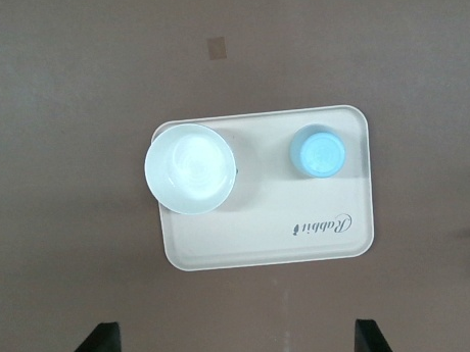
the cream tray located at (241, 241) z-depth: 58.7 centimetres
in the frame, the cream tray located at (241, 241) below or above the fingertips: above
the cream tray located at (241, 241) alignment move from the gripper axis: left by 2.5 centimetres / down by 6.7 centimetres
